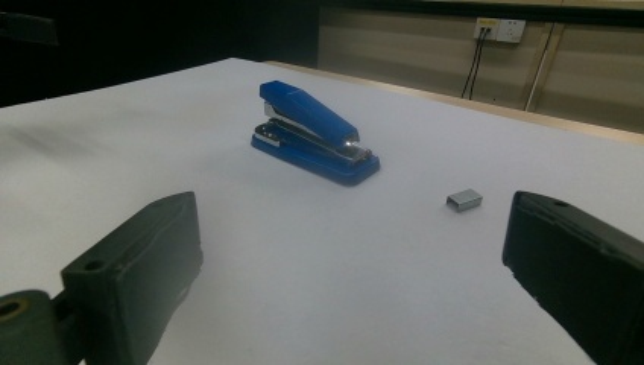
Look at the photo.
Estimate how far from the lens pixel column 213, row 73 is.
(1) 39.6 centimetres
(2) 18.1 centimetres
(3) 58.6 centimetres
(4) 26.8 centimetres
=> 3
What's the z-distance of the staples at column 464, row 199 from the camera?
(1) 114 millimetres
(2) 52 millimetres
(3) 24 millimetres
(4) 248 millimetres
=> 4
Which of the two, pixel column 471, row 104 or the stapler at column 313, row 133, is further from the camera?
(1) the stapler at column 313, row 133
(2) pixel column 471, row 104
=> 2
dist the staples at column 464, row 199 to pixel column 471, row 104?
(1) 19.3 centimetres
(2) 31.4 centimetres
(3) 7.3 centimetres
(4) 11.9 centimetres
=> 2
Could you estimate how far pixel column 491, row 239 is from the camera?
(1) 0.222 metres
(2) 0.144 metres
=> 1
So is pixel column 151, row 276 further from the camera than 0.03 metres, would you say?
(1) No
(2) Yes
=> 2
